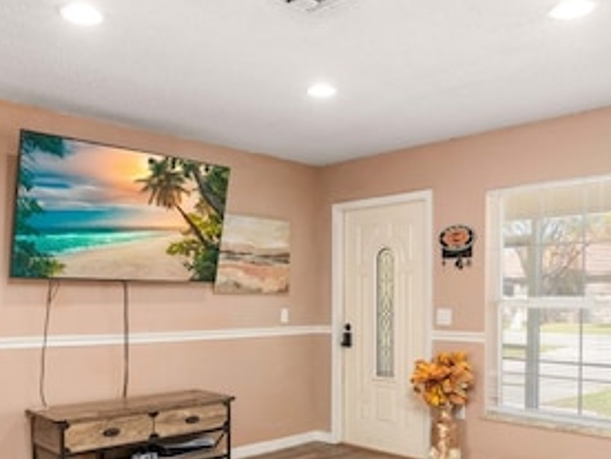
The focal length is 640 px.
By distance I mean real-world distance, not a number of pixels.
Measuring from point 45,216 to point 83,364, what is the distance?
40.0 inches

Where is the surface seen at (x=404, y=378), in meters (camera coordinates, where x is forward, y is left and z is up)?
(5.10, -0.80, -1.22)

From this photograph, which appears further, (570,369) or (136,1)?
(570,369)

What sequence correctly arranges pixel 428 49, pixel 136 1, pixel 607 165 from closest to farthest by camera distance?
pixel 136 1, pixel 428 49, pixel 607 165

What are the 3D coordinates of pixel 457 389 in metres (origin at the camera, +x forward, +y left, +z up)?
(4.53, -1.09, -1.16)

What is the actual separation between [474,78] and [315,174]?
7.94 feet

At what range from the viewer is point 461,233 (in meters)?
4.79

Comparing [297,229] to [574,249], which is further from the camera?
[297,229]

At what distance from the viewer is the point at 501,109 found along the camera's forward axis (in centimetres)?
423

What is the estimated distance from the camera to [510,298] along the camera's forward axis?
180 inches

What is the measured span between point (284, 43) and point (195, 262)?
198 cm

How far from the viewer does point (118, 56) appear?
3312 mm

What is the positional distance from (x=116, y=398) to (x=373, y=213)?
2564mm

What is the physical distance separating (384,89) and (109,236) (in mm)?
1928

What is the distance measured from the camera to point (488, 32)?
120 inches

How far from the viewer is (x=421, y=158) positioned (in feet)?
16.9

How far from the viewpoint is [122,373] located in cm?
434

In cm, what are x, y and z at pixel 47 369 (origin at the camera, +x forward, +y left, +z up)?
(399, 166, -90)

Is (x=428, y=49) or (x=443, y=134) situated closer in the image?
(x=428, y=49)

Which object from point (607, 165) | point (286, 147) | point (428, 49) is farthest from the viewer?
point (286, 147)

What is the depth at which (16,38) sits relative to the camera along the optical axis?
3078 mm

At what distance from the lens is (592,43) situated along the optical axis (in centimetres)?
317

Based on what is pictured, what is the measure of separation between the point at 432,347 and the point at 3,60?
3.41m
